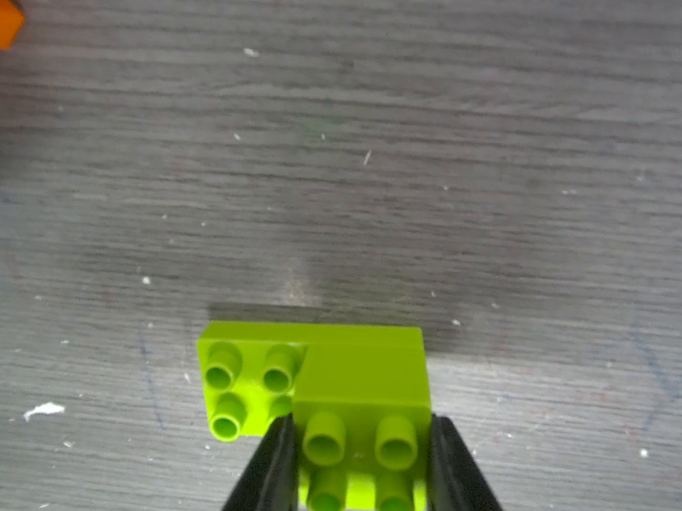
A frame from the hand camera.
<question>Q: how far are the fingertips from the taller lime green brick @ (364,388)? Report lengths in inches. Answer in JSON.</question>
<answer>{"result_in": 0.7}</answer>
